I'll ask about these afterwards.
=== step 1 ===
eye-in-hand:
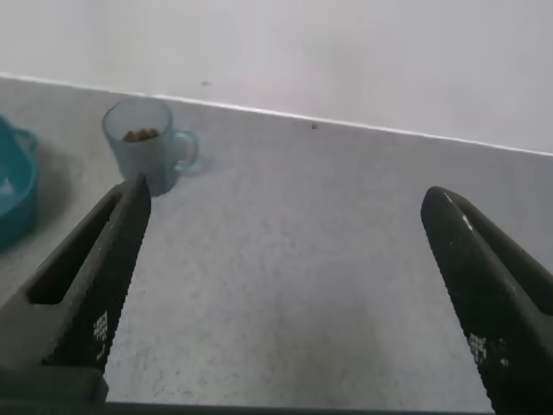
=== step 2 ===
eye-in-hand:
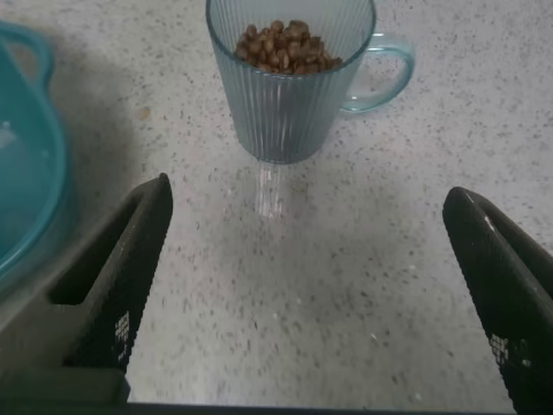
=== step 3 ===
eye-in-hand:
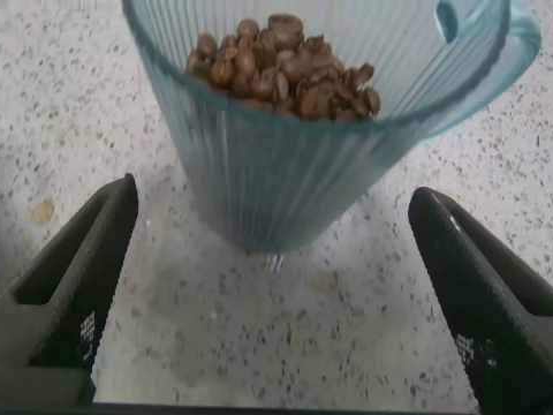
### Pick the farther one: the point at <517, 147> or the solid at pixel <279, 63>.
The point at <517, 147> is deeper.

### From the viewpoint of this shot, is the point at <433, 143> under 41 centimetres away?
yes

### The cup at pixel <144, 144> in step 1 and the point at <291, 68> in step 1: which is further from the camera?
Probably the point at <291, 68> in step 1.

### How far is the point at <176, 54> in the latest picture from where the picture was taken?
11.5 centimetres, roughly.

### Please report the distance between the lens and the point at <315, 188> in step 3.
Roughly 9.2 centimetres from the viewpoint.

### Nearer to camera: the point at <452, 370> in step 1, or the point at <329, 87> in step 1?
The nearer one is the point at <452, 370> in step 1.

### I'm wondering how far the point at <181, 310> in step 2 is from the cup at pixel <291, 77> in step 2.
About 15.8 centimetres, straight-line.

